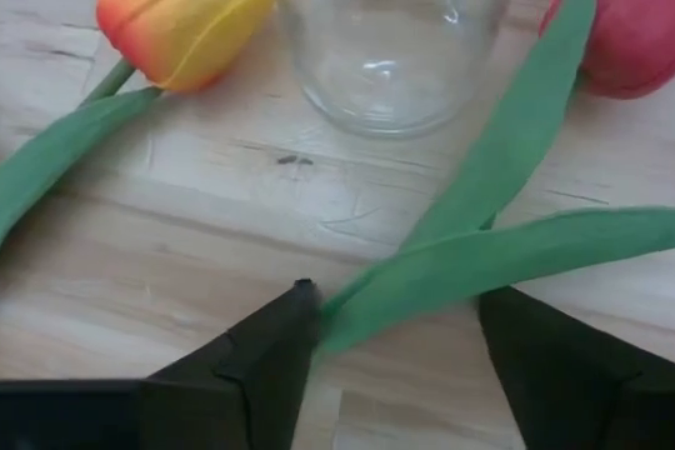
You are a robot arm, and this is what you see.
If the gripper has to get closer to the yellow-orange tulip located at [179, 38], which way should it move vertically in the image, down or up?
up

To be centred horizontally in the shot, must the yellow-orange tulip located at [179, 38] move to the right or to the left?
right

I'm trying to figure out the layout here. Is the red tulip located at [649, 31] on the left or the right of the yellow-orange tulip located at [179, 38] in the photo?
right

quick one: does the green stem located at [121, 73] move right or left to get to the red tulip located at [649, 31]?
right

